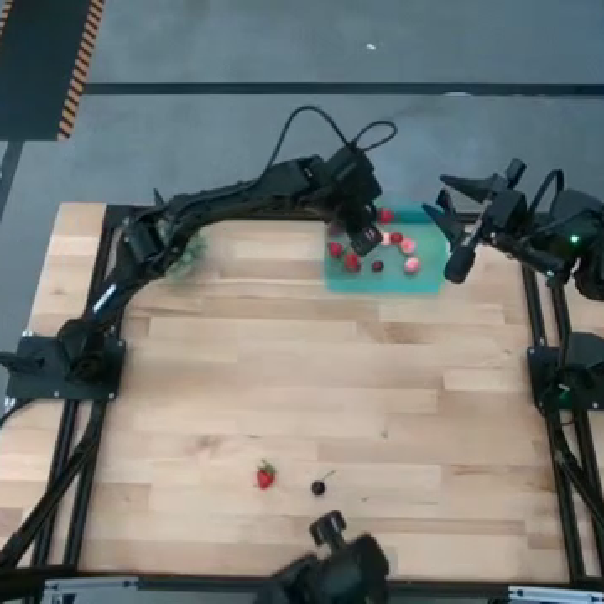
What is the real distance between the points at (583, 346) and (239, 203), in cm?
62.0
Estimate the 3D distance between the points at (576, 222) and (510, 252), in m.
0.111
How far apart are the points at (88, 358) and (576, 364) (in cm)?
83.6
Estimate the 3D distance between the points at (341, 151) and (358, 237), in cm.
16.6
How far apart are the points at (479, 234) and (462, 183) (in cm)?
7.6
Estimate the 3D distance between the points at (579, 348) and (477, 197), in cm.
34.8
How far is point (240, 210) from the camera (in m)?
0.811
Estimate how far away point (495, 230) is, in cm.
66.6
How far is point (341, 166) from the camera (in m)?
0.868
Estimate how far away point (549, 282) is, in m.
0.744
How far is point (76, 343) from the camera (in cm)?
91.0
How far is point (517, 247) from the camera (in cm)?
70.4
